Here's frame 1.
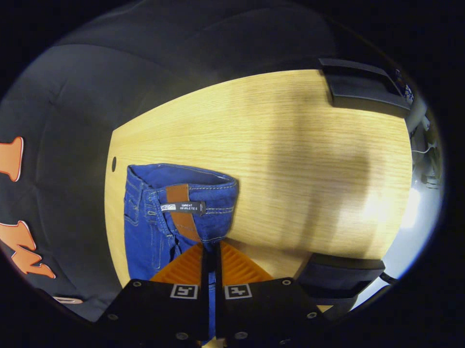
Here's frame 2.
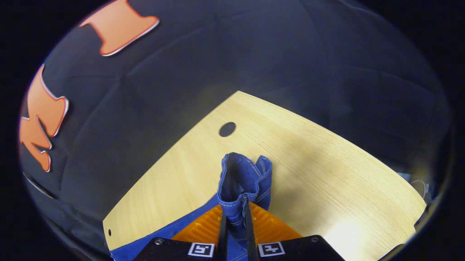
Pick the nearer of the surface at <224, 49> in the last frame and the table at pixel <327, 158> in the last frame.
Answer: The table at pixel <327, 158> in the last frame
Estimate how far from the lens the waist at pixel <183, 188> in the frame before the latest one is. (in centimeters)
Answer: Approx. 12.7cm
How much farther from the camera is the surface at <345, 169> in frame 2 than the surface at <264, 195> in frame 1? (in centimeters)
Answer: 5.6cm
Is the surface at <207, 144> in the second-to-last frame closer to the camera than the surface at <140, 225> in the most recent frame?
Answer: Yes
